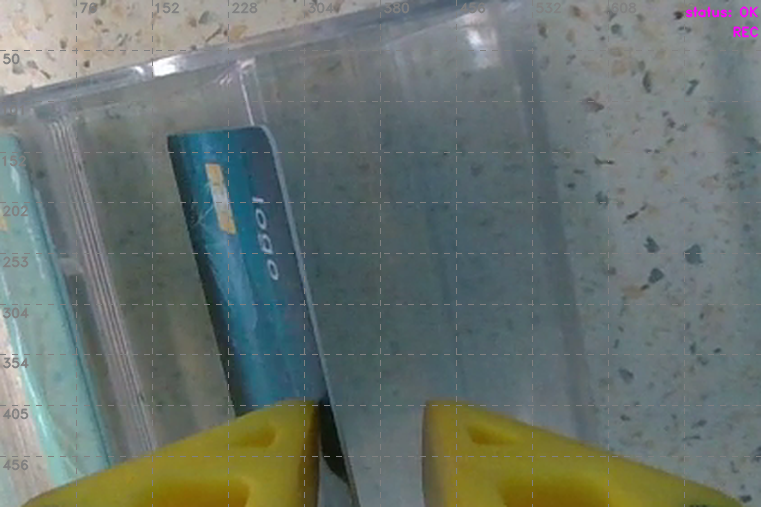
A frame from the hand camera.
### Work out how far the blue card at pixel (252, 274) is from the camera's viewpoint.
Close to 4.0 inches.

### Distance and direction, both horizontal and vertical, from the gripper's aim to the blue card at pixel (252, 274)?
Shift it 0.7 inches left and 0.5 inches up.

